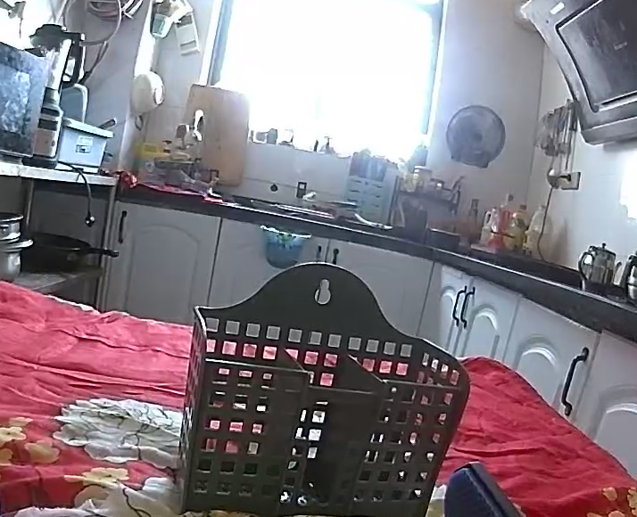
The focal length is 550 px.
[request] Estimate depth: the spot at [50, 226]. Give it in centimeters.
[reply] 200.1
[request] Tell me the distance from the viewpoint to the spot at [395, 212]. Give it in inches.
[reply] 100.4
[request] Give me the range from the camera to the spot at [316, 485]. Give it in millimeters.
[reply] 326
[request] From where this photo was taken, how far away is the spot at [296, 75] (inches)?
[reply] 104.1
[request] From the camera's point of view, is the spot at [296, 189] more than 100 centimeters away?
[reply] yes
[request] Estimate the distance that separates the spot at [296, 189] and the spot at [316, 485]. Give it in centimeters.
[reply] 226.3
